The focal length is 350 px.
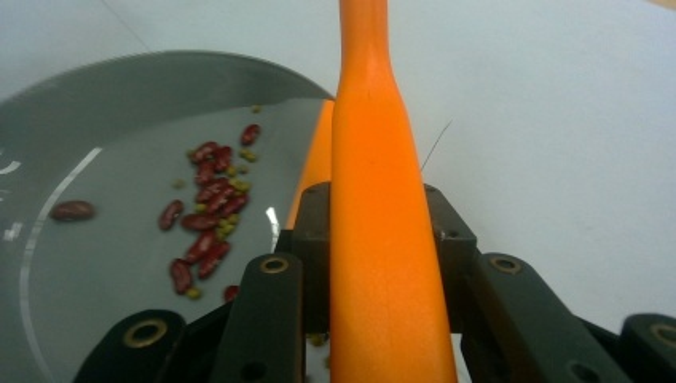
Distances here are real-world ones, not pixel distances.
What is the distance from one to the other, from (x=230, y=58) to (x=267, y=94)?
0.027m

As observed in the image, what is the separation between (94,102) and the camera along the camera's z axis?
0.172m

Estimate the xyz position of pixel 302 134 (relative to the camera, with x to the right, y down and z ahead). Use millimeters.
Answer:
(-19, -30, 185)

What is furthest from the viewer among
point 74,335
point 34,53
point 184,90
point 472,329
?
point 34,53

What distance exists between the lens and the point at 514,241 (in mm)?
147

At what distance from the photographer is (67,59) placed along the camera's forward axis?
0.752ft

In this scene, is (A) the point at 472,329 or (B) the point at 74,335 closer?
(A) the point at 472,329

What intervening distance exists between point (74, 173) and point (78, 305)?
7.4 cm

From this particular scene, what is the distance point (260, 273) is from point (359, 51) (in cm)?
7.9

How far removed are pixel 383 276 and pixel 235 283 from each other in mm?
88

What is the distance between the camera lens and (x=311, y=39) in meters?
0.236

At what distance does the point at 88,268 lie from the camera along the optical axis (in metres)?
0.145

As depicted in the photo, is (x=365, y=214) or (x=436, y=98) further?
(x=436, y=98)

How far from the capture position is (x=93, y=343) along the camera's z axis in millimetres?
128

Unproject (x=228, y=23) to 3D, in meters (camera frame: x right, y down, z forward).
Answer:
(-0.079, -0.122, 0.250)

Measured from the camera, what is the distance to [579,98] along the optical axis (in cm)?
19.7

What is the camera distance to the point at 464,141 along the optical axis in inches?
7.10

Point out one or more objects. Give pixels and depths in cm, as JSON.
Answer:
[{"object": "pan", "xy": [98, 160], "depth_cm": 18.0}, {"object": "beans", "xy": [208, 209], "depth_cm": 15.8}]
